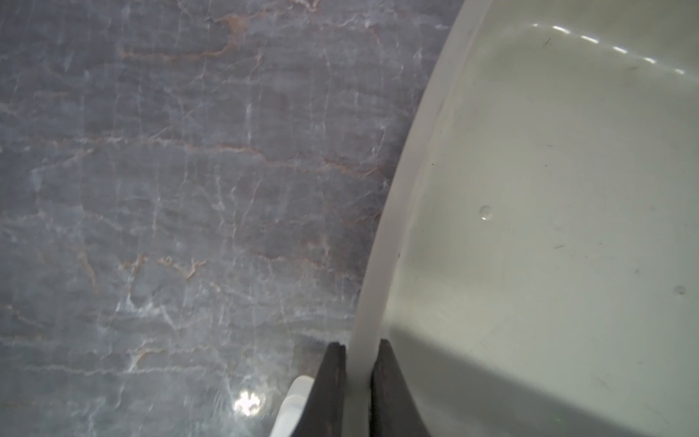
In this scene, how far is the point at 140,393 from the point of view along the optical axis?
0.450ft

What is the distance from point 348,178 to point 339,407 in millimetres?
104

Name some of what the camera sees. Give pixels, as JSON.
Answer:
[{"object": "storage box", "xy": [401, 189]}]

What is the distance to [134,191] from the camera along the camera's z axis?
0.142 m

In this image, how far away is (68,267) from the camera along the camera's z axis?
0.140 metres

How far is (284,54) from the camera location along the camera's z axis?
0.482 ft

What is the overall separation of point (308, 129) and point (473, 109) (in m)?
0.096

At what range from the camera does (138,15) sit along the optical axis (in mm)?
147

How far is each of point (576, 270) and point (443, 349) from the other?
8.5 centimetres

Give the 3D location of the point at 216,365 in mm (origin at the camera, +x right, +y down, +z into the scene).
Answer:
(-76, 79, 138)

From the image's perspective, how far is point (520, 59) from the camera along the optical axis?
0.140 m

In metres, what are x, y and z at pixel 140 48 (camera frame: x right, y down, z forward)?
(-0.126, -0.093, 0.146)

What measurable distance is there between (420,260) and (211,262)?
4.69 inches

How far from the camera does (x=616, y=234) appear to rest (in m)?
0.137

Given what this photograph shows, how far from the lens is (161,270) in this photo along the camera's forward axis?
0.460 feet
